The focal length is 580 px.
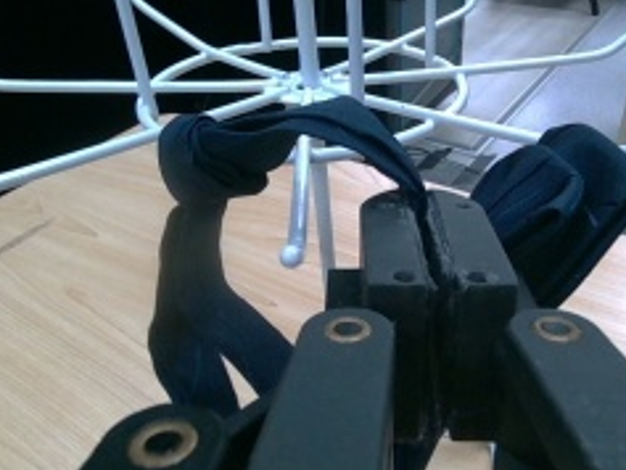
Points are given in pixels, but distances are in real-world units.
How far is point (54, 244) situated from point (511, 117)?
1763mm

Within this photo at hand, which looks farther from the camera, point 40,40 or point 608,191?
point 40,40

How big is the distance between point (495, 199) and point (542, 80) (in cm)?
227.4

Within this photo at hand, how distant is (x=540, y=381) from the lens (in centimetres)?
6.2

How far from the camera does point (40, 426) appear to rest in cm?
33.5

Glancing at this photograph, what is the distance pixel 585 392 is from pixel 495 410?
24mm

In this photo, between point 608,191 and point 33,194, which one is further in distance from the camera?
point 33,194

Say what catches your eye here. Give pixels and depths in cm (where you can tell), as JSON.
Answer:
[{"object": "bow", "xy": [566, 204], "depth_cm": 10.9}, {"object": "strap", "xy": [249, 154]}]

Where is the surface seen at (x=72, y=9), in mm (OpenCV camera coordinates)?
(-484, -460, 1194)

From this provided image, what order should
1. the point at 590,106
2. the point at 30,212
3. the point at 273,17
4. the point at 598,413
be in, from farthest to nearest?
1. the point at 590,106
2. the point at 273,17
3. the point at 30,212
4. the point at 598,413

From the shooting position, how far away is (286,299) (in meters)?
0.395

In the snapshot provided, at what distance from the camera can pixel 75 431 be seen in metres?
0.331

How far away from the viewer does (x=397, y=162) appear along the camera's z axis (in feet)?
0.368

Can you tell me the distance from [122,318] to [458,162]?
1492mm

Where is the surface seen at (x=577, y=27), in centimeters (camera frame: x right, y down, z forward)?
(125.5, -98.6, 257.0)

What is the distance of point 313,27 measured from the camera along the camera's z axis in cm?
17.1

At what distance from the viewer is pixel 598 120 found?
185.5 centimetres

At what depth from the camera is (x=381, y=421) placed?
0.188 feet
